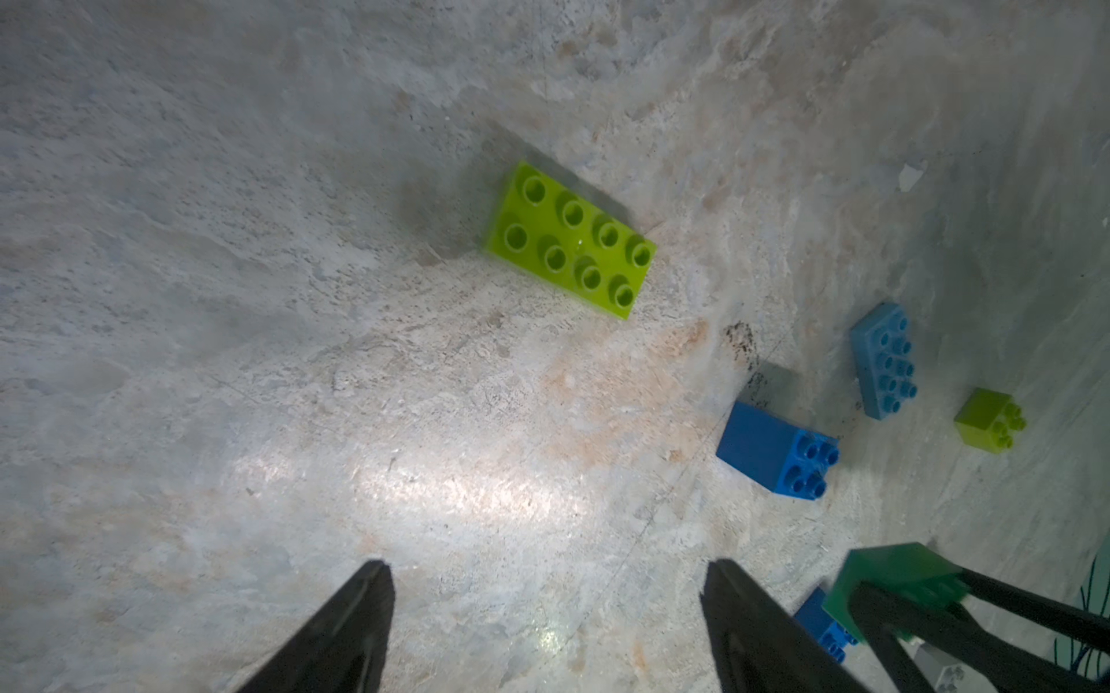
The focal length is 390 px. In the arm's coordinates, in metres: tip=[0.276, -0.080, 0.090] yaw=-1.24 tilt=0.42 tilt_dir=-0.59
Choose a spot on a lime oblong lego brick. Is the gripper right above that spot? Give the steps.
Lime oblong lego brick: at (552, 234)
Where the gripper would land: (485, 434)
Offset right in the picture ≈ 0.024 m
Offset up in the picture ≈ 0.079 m
Picture right, in the arm's axes = (cos(yaw), sin(yaw)) = (cos(-1.24), sin(-1.24)) = (0.325, -0.946)
Picture up, in the arm's axes = (-sin(yaw), cos(yaw)) = (0.946, 0.325)
Move = offset right × picture right + offset up × picture up = 0.024 × (0.325, -0.946) + 0.079 × (0.946, 0.325) = (0.083, 0.003) m
New position = tip + move = (0.276, -0.080) + (0.083, 0.003) = (0.359, -0.077) m
Distance to move = √(0.083² + 0.003²) = 0.083 m
Lined up (within 0.02 m)? 0.083 ≥ 0.02, so no
